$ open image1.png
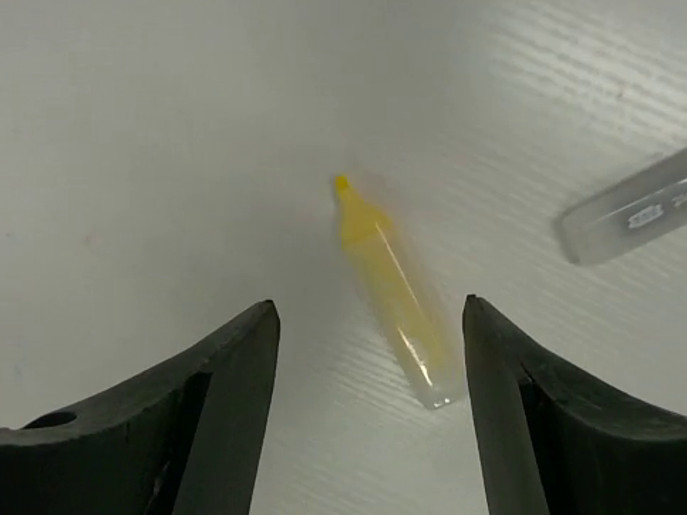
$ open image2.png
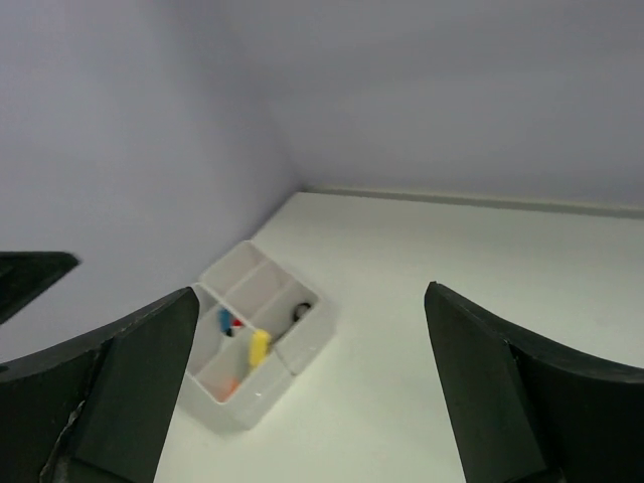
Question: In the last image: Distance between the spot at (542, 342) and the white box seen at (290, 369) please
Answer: ~47.8 cm

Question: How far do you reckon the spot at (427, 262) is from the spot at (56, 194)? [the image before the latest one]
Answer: ~16.3 cm

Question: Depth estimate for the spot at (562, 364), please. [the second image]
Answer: ~7.5 cm

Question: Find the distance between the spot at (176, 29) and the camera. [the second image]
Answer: ~70.6 cm

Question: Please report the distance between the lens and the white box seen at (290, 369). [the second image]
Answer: ~53.5 cm

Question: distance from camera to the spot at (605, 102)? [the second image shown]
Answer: ~51.1 cm

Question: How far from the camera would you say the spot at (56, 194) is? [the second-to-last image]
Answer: ~25.1 cm

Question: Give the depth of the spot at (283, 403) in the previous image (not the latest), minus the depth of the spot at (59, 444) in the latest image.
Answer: 18.2 cm

